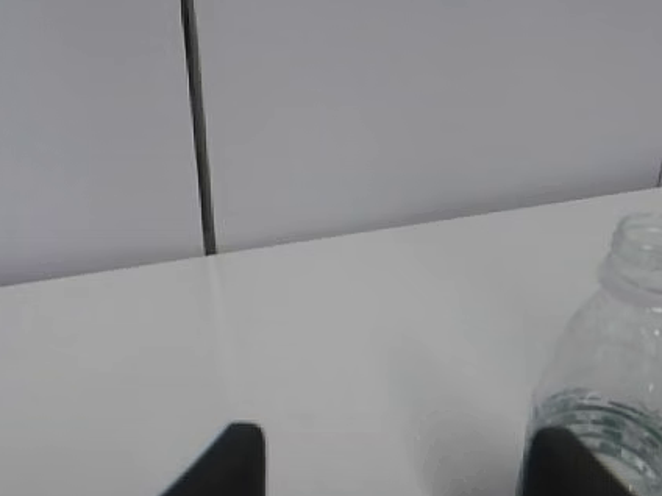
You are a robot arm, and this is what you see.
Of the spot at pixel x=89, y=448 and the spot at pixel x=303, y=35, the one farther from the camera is the spot at pixel x=303, y=35.
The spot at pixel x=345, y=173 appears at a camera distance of 22.1 in.
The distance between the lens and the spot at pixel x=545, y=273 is 20.7 in.
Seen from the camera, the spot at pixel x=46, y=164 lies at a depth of 19.4 in.
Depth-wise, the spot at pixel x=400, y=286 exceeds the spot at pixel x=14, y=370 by 3.0 in.
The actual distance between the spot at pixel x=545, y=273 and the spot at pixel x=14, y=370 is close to 13.3 in.
